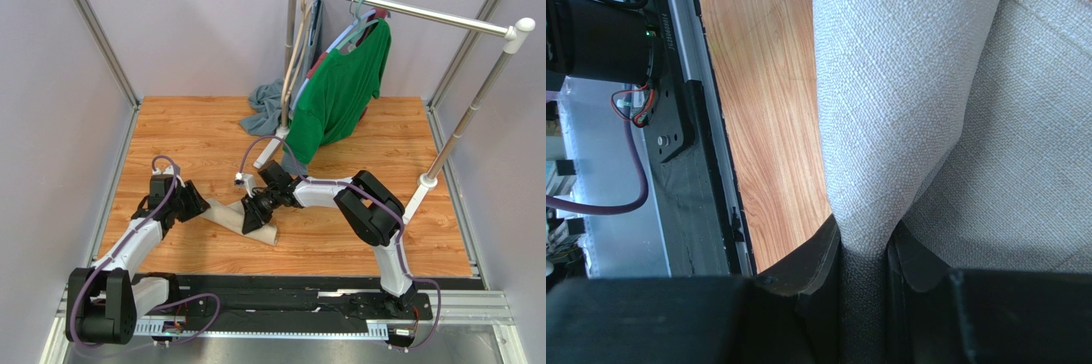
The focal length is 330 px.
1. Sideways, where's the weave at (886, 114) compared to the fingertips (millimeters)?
right: 8
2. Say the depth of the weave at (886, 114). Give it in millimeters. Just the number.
100
